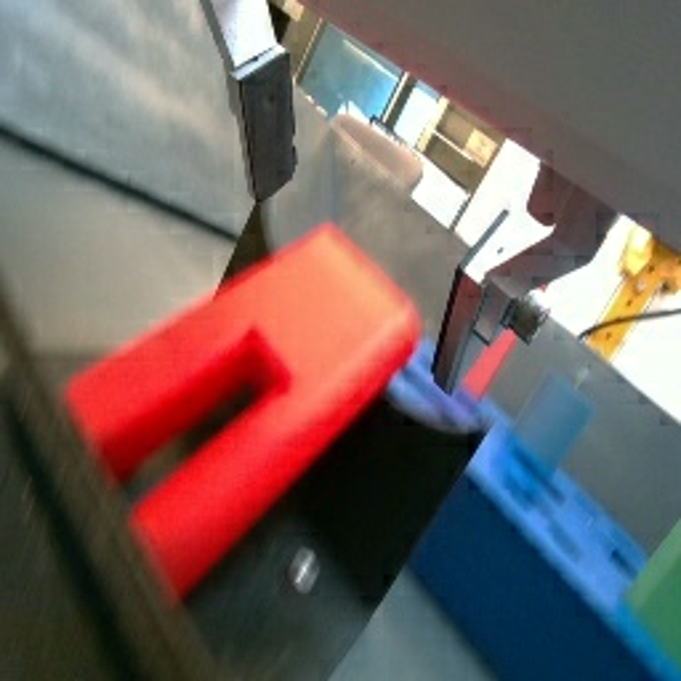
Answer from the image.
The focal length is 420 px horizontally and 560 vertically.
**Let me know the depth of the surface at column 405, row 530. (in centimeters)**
14.7 centimeters.

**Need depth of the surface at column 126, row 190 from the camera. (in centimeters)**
32.0 centimeters.

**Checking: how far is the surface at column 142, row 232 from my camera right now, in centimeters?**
28.8 centimeters.

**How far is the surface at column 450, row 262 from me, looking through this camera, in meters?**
0.582 meters.

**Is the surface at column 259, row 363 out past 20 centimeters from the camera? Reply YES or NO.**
NO.

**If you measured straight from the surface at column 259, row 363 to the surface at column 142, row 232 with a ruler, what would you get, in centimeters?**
20.3 centimeters.

